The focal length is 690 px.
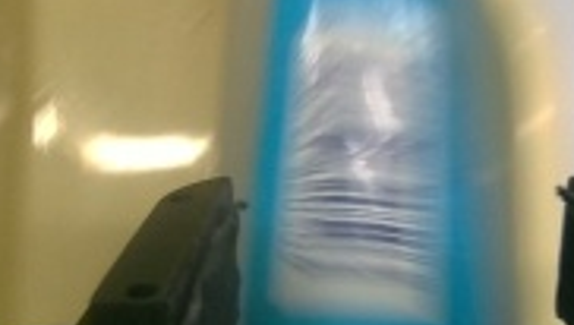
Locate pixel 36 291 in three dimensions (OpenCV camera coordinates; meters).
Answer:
(-0.099, 0.052, 0.276)

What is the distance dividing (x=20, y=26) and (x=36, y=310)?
0.11 meters

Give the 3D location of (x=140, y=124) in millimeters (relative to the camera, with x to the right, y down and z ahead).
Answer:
(-60, -15, 289)

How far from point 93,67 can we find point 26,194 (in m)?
0.06

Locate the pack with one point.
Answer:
(373, 168)

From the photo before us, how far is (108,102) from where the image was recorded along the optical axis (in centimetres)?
28.9

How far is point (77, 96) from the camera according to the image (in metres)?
0.29

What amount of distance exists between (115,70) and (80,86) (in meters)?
0.01

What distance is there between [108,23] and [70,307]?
11.8 cm

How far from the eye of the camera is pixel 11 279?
27.5cm

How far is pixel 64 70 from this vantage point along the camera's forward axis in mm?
288

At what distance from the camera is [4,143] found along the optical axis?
0.887 ft

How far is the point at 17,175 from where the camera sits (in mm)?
277

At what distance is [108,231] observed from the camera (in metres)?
0.28

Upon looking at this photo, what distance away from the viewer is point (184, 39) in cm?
29.4
